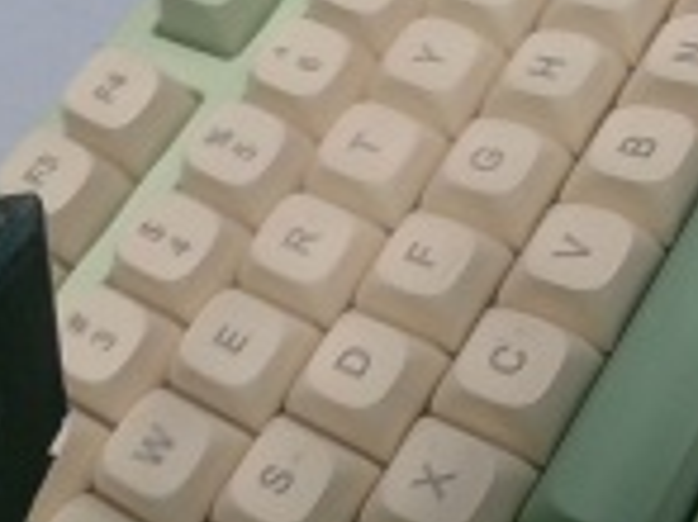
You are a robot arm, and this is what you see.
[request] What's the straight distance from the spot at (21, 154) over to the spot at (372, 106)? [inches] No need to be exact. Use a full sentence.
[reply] Taking depth into account, the spot at (21, 154) and the spot at (372, 106) are 2 inches apart.
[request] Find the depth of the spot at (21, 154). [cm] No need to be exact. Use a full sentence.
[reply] The spot at (21, 154) is at a depth of 17 centimeters.
